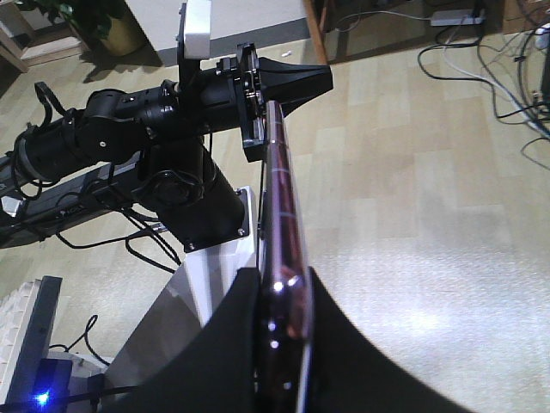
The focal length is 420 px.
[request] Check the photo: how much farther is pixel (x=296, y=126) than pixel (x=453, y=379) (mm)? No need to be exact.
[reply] 750 mm
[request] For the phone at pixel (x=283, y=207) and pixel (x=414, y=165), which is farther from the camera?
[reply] pixel (x=414, y=165)
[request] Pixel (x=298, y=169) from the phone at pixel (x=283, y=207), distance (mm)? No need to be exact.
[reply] 1539 mm
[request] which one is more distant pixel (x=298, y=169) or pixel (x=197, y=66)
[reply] pixel (x=298, y=169)
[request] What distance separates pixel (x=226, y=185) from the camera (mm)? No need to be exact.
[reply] 495 mm
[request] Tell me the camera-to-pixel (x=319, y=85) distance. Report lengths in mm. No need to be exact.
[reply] 422 mm
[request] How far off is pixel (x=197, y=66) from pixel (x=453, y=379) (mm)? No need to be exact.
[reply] 1018 mm
